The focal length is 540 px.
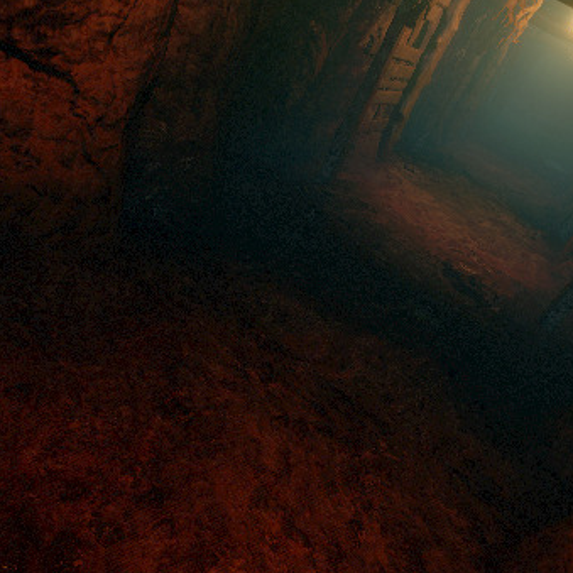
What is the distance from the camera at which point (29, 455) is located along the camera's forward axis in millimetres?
3113

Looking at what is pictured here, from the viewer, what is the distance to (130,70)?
4.30 meters

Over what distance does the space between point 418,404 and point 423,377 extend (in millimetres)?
396

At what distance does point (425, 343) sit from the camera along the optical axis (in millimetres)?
5823

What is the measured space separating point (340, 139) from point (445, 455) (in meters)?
5.69

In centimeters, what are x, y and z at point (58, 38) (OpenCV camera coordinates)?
(-157, -170, 375)

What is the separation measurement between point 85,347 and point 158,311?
76 cm

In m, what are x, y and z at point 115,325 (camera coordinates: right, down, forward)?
(-1.38, 0.32, 4.34)

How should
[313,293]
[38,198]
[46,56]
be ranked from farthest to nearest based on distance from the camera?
1. [313,293]
2. [38,198]
3. [46,56]

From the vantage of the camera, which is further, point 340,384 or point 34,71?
point 340,384

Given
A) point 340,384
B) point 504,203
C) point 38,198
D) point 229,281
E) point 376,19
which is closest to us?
point 38,198

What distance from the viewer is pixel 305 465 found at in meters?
3.90

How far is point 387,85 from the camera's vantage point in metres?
9.62

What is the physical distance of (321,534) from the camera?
350cm

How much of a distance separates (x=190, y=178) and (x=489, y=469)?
406 centimetres

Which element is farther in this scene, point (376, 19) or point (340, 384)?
point (376, 19)

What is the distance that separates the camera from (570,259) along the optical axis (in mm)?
10074

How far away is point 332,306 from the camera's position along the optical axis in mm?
6076

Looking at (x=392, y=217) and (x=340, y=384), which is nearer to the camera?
(x=340, y=384)

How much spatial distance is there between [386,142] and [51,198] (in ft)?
26.8

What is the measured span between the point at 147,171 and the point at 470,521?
4364 millimetres

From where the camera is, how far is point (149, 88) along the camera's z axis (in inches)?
196

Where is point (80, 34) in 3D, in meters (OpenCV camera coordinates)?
(-1.45, -1.76, 3.85)
